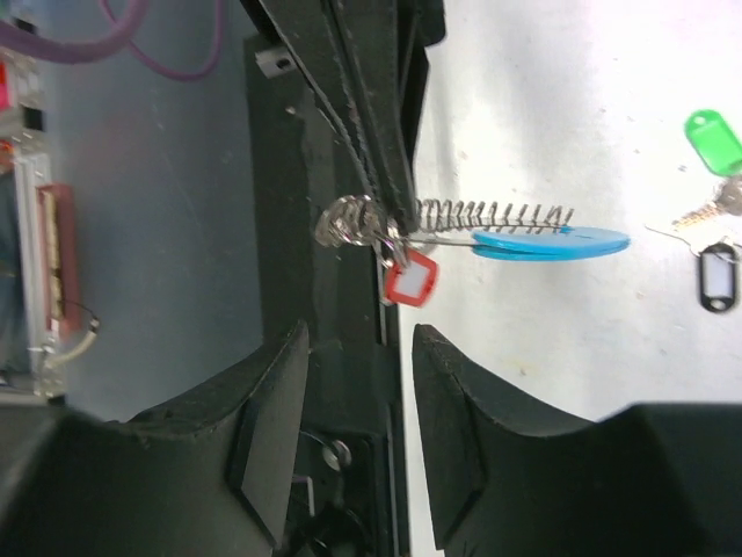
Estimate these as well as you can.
Operator: How far must the jaws travel forward to reach the level of the green tag near (710, 134) in millimetres? Answer in JSON.
Robot: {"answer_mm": 192}
Operator: Is the green tag near (710, 134) leftwards compared to the claw? Answer in JSON.
Robot: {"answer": false}
